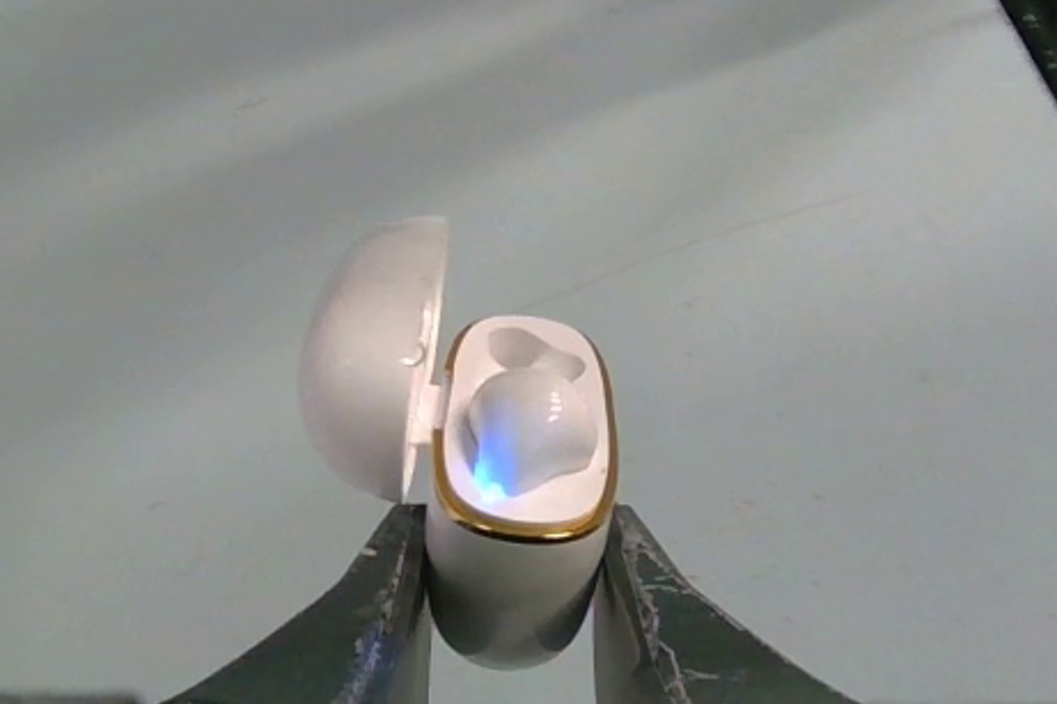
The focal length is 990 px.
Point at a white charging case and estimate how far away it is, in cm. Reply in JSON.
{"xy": [517, 544], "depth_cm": 11.1}
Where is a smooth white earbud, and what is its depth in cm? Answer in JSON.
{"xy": [530, 418], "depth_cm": 11.7}
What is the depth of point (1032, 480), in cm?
39.2
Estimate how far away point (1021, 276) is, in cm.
42.2
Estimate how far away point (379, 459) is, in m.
0.112
